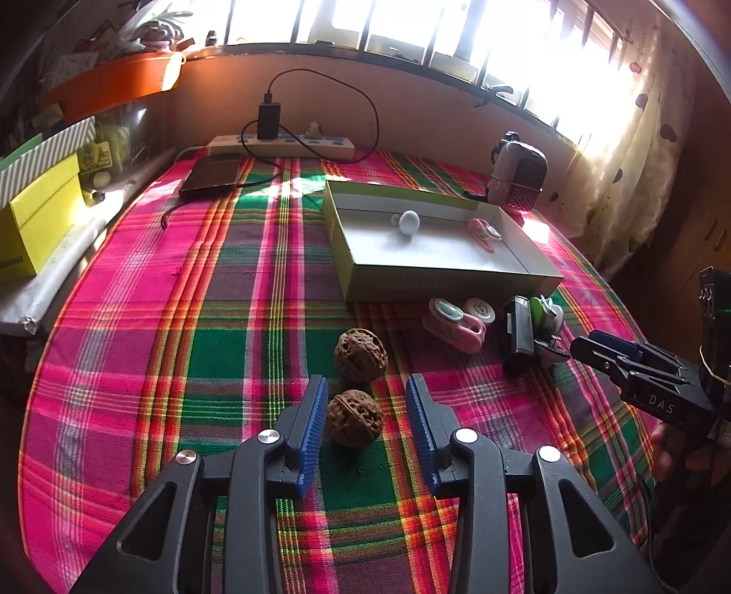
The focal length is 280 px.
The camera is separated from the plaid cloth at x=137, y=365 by 134 mm.
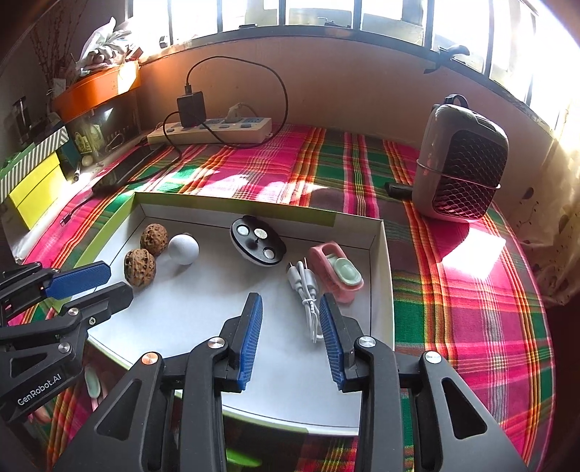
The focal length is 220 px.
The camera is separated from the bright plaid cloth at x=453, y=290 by 159 mm.
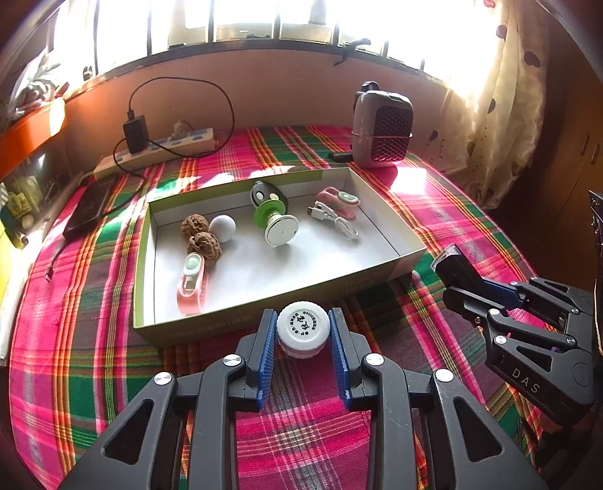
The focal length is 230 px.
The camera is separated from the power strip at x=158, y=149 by 332 mm.
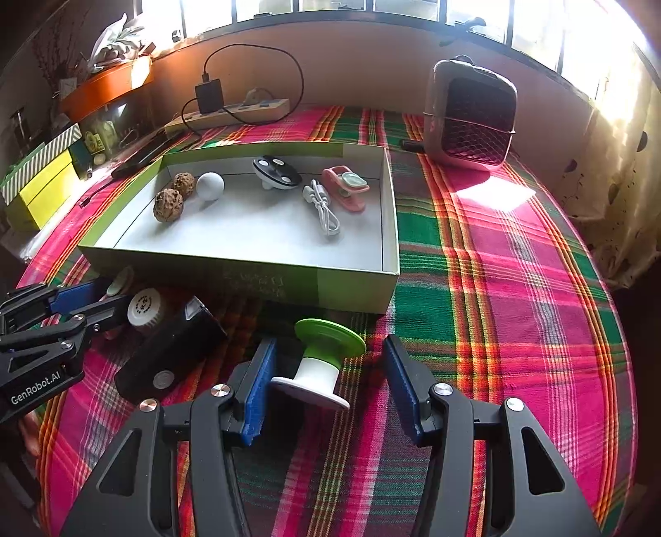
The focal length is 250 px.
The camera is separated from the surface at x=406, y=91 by 383 mm.
